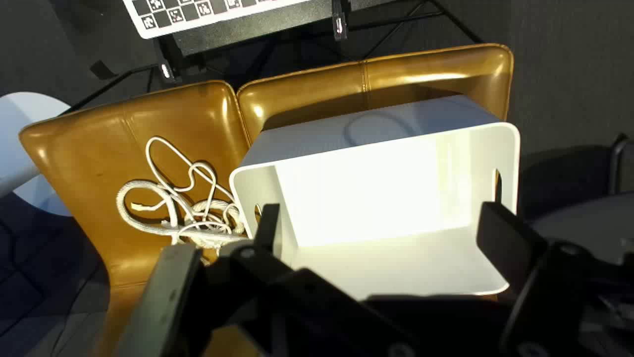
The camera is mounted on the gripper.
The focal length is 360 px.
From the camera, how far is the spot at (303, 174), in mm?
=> 686 millimeters
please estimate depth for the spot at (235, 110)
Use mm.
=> 636 millimeters
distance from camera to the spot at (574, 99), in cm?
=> 130.7 centimeters
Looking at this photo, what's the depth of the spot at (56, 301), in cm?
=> 204.4 centimeters
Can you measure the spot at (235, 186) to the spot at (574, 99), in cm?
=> 134.2 centimeters
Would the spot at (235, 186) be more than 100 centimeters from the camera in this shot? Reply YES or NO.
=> NO
